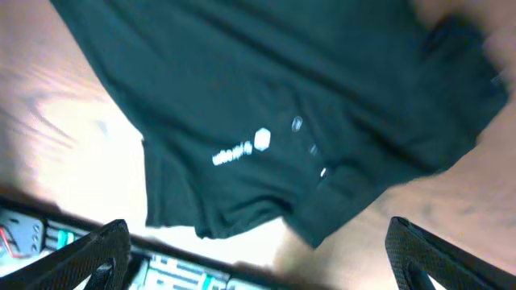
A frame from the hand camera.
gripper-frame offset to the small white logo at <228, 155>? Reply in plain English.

The gripper should go 4 cm to the left, 10 cm down and 27 cm forward.

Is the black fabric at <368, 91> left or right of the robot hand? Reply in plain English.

Pretty sure it's right.

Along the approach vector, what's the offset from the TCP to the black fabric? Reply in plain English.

28 cm or so.

